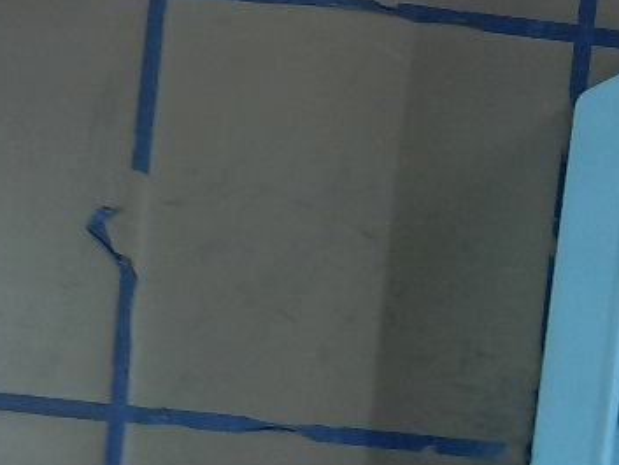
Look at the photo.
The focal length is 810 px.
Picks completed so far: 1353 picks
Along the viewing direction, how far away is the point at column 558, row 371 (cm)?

Approx. 44.4 cm.

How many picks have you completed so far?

1353 picks

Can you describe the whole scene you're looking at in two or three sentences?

I'm looking at a dull grey-brown surface marked out with strips of blue tape, one of which is broken and has a loose, curled end on the left. A smooth light blue object comes into view along the right edge. The right part of the taped-off area looks darker than the rest.

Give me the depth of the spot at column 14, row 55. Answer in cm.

Approx. 43.4 cm.

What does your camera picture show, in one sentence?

It shows a mostly bare grey-brown surface divided by blue tape lines, with part of a light blue object at the right edge.

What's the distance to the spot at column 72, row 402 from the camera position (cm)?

Approx. 45.3 cm.

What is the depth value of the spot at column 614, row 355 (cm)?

Approx. 36.9 cm.

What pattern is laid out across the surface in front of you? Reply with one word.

Grid

